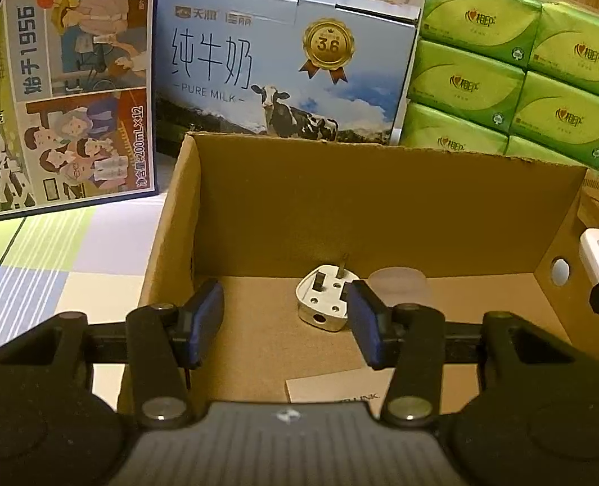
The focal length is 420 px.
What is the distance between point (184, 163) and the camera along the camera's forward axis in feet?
0.744

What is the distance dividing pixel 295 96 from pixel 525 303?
0.292 metres

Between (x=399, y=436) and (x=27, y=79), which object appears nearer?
(x=399, y=436)

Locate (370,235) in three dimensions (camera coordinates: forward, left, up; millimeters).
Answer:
(319, -54, 5)

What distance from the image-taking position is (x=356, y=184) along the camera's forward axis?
0.285 meters

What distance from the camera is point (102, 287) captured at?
30.9 cm

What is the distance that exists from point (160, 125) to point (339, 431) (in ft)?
1.436

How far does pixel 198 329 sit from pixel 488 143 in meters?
0.447

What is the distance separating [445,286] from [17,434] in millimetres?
353

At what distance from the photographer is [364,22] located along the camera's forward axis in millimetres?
308

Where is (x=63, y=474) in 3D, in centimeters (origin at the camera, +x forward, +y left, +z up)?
(4.6, 3.2, -3.4)

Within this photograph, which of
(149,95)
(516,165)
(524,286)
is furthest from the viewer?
(524,286)

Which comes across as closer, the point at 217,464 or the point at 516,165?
the point at 217,464

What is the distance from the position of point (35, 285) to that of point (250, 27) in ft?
0.960

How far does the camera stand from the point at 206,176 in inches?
10.62

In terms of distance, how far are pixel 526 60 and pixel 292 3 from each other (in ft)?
0.859

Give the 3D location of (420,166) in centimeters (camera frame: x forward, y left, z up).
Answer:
(28.0, -8.5, 5.2)

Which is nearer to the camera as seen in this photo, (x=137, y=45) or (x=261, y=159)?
(x=261, y=159)

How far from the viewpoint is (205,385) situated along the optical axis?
0.865 ft

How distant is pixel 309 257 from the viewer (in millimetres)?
327

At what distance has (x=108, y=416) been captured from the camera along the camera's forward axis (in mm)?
59

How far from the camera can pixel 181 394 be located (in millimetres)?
68

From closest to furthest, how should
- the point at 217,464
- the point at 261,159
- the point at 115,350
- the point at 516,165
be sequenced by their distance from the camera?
the point at 217,464 → the point at 115,350 → the point at 261,159 → the point at 516,165
